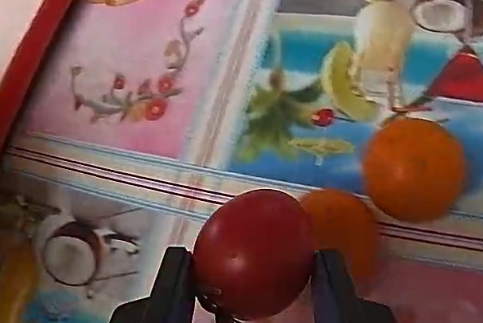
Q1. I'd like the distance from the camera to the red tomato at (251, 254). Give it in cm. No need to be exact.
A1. 11 cm

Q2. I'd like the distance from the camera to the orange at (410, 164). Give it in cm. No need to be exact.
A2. 15 cm

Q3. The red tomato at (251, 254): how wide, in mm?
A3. 29 mm

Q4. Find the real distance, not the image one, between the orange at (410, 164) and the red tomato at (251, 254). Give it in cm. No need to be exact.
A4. 7 cm

